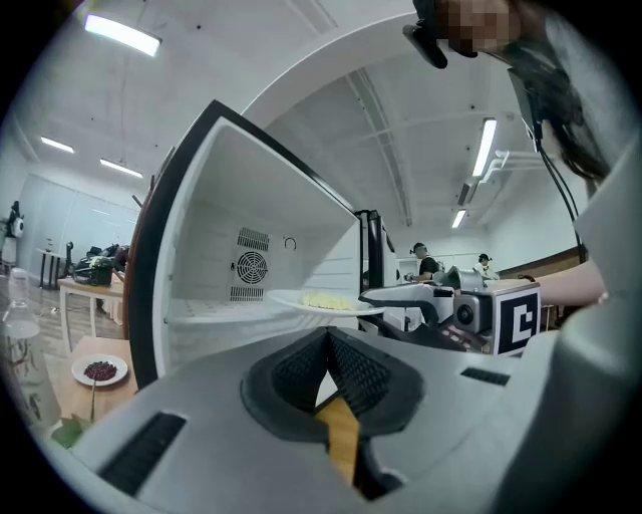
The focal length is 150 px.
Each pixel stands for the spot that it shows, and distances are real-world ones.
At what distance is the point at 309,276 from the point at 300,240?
0.125 metres

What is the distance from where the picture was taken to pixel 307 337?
0.304ft

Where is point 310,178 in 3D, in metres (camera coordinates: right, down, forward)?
(-0.021, -0.139, 0.254)

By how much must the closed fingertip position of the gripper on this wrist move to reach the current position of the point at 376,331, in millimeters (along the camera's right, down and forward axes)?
(59, 41, 59)

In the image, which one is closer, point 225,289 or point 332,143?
point 225,289

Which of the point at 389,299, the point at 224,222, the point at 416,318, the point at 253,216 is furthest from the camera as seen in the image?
the point at 416,318

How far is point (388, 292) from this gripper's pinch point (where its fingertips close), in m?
0.094

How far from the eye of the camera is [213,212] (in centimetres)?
29.4

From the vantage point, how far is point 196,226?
0.265 metres

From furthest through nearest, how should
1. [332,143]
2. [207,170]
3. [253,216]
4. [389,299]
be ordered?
1. [332,143]
2. [253,216]
3. [207,170]
4. [389,299]

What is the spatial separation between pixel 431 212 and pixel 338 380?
5.218 meters

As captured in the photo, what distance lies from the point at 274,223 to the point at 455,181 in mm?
4108

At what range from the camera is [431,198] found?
3.327 meters

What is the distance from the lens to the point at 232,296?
0.316 m

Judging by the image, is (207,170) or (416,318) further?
(416,318)

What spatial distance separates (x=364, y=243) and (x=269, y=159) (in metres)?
0.311

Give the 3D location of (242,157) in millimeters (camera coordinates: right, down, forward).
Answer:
(-118, -144, 184)

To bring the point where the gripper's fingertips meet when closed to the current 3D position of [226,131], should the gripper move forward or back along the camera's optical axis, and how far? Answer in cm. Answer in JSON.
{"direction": "forward", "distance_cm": 3.0}

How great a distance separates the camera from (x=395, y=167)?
2.582 m

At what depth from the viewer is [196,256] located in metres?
0.263

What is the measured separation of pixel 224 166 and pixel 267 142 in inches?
3.09

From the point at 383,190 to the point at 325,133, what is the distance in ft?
6.441

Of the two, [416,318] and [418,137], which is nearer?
[416,318]

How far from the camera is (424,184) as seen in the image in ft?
9.549

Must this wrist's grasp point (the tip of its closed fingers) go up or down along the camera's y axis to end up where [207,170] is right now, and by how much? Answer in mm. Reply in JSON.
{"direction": "up", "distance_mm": 190}

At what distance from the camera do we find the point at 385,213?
434.8cm

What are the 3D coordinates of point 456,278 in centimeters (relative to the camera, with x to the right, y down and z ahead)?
(16.5, 2.9, 14.9)
